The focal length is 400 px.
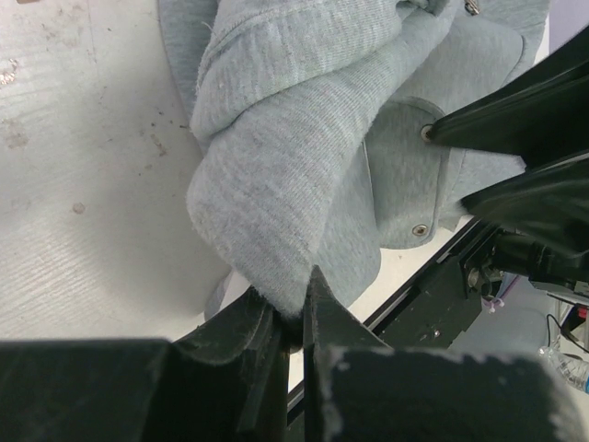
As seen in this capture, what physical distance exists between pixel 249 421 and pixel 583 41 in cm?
23.5

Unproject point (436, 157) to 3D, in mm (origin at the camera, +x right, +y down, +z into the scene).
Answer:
(108, -48, 297)

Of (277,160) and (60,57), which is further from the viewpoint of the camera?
(60,57)

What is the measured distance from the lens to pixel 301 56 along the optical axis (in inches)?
5.18

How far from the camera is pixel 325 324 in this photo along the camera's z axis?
3.45 inches

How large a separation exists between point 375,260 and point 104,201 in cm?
20.0

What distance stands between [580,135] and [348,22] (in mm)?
158

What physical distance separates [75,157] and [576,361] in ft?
3.350

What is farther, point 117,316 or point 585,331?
point 585,331

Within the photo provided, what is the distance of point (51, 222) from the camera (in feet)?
0.752

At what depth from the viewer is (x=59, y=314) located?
239mm

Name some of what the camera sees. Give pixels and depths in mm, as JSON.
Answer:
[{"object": "fabric", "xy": [271, 221], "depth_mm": 104}]

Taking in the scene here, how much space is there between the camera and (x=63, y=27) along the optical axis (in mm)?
218

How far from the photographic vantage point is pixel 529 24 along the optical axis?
43.9cm

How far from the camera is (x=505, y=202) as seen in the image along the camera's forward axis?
0.183 metres

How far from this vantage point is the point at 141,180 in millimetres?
258

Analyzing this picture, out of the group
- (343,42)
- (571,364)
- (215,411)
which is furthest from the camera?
(571,364)

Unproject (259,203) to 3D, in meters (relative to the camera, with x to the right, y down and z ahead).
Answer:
(-0.009, -0.005, 0.106)
